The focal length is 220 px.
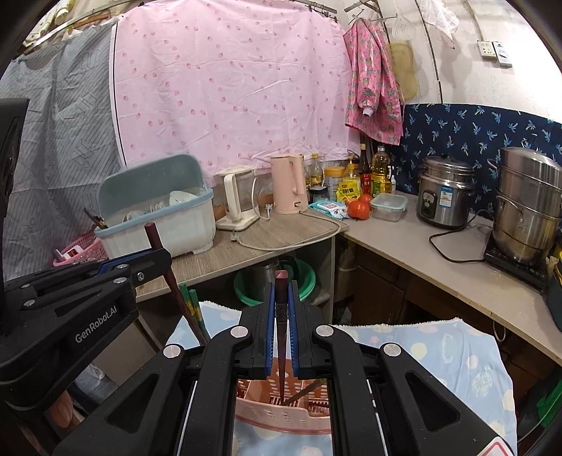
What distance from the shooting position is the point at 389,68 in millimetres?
766

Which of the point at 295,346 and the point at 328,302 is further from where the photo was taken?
the point at 328,302

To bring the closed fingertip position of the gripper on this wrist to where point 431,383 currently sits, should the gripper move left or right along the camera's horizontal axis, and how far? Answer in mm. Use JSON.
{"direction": "right", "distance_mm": 46}

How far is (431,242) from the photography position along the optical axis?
0.608 metres

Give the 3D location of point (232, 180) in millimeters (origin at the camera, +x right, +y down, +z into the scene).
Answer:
(-174, -192, 727)

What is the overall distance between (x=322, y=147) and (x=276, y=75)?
0.449m

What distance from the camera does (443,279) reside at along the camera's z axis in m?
0.456

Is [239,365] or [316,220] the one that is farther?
[316,220]

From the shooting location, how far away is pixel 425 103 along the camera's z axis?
2.696ft

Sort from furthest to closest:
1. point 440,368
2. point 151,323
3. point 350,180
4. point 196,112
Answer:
point 350,180 > point 196,112 > point 151,323 > point 440,368

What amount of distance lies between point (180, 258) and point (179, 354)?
0.663 m

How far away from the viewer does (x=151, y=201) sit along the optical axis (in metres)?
0.720

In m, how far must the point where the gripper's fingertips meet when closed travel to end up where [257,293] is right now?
0.768

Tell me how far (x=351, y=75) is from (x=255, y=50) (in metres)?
0.554

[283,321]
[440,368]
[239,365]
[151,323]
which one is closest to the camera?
[239,365]

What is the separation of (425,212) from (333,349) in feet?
2.830

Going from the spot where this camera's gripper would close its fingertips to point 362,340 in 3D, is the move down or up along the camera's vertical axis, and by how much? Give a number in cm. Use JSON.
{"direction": "down", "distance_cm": 16.7}

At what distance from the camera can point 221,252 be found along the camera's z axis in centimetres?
66.8

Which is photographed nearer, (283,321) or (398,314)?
(283,321)

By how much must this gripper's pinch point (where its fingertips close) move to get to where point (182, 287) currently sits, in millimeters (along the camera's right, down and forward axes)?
(-112, 20, 89)

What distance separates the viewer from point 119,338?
528mm

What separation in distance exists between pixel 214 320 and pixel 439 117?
3.966 feet

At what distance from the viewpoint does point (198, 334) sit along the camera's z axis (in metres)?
0.229

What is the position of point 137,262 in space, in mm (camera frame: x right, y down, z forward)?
(-90, 17, 112)

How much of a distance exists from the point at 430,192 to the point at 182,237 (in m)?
0.880

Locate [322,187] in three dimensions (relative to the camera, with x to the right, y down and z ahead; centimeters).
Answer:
(19.1, -23.3, 102.3)

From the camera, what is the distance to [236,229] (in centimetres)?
78.8
